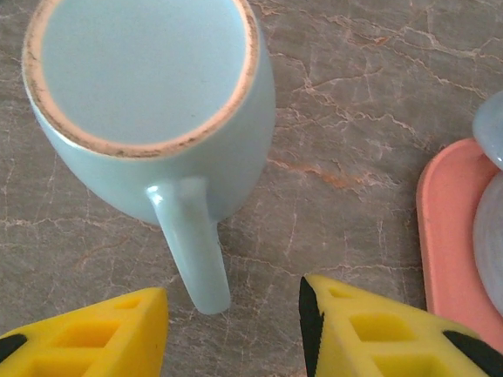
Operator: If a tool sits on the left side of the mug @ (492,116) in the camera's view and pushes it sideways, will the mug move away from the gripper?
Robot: yes
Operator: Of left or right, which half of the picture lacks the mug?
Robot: left
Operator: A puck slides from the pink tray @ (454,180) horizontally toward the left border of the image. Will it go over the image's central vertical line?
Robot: yes
